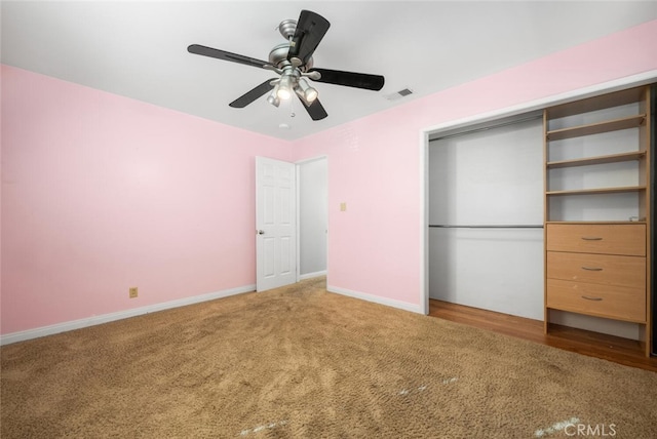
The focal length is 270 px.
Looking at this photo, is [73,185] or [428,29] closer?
[428,29]

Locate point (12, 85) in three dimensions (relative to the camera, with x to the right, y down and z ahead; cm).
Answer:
(-287, -122, 245)

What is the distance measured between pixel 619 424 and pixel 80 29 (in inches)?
166

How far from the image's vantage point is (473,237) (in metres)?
3.39

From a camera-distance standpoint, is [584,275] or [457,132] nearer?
[584,275]

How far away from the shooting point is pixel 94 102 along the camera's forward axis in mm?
2875

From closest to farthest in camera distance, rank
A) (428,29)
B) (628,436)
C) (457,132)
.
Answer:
(628,436), (428,29), (457,132)

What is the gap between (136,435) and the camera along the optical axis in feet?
4.52

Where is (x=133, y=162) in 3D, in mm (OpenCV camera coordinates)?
(-2276, -666, 3145)

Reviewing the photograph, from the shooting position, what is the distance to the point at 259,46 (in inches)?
85.4

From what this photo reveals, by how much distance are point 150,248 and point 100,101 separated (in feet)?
5.59

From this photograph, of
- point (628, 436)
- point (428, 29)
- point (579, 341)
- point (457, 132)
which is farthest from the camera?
point (457, 132)

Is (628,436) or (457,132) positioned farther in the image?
(457,132)

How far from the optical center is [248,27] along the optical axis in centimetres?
195

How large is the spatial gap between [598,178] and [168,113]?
4751mm

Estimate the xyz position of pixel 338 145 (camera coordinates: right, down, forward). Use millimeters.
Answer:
(147, -1119, 4043)

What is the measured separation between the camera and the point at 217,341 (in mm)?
2455

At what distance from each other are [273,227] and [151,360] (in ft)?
8.31

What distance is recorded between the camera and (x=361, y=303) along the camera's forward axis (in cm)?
355

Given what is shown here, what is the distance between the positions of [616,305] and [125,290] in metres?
4.77

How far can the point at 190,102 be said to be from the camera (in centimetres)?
319

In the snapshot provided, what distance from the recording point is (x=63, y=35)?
204 centimetres

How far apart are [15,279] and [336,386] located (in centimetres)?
305
